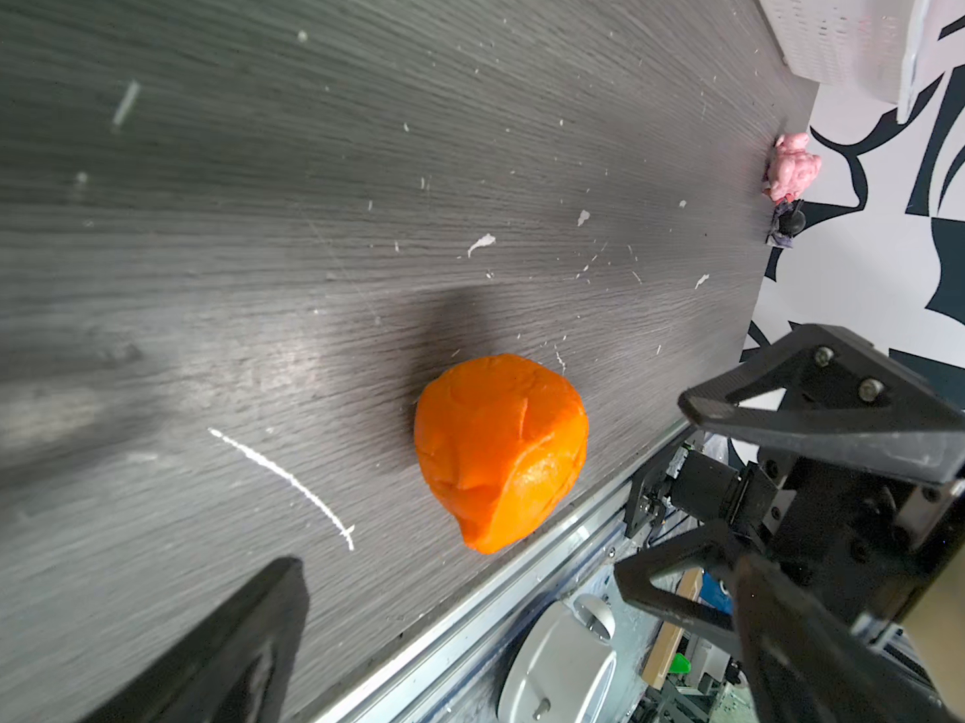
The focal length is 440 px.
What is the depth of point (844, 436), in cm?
13.9
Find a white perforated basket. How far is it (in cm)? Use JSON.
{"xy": [850, 6], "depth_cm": 26.3}
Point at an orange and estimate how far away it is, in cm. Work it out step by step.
Position in the image: (502, 421)
Endpoints: (431, 489), (578, 393)
Apparent size = sqrt((578 - 431)^2 + (489 - 393)^2) = 176 px
True size: about 5.9 cm
Depth = focal length * true size / apparent size = 440 * 5.9 / 176 = 14.8 cm
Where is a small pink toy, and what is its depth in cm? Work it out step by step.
Position in the image: (793, 168)
Endpoints: (770, 162), (816, 175)
Apparent size = sqrt((816 - 770)^2 + (175 - 162)^2) = 48 px
True size: about 5.0 cm
Depth = focal length * true size / apparent size = 440 * 5.0 / 48 = 45.8 cm
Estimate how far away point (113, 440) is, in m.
0.10
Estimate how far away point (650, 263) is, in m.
0.31
